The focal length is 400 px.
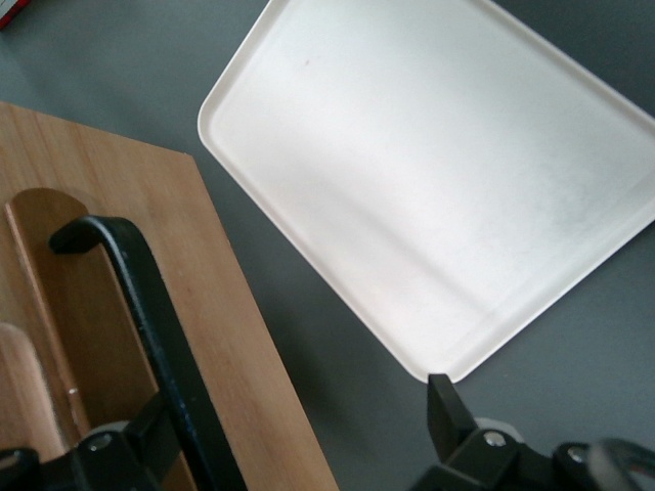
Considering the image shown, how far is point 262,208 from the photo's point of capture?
1.340 ft

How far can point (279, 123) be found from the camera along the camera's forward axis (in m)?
0.40

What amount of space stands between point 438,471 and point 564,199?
292mm

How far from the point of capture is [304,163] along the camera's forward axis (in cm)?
39.4

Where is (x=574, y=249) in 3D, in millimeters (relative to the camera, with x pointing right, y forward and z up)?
(189, 306, -2)

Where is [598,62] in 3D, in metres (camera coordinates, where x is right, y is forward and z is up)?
(0.201, 0.295, 0.138)

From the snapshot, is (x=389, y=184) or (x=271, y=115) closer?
(x=389, y=184)

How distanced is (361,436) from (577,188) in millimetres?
297

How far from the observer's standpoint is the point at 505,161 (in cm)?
32.2

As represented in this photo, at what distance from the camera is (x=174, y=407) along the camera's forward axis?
0.11 meters

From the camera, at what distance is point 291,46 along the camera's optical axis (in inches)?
15.39

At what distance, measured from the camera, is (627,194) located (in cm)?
29.1

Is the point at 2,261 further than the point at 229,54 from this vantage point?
No

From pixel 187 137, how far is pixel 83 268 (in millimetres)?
320

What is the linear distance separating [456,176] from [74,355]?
298mm

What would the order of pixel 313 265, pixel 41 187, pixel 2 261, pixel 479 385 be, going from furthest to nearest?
1. pixel 313 265
2. pixel 479 385
3. pixel 41 187
4. pixel 2 261

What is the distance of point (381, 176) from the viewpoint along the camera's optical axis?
36.5 cm

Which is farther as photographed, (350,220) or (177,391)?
(350,220)

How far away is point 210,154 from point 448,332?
0.31 metres

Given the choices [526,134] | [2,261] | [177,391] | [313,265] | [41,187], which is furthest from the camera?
[313,265]

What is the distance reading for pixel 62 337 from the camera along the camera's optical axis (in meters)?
0.14

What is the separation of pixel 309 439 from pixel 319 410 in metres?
0.16

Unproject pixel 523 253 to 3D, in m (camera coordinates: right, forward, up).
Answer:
(0.156, 0.321, -0.006)
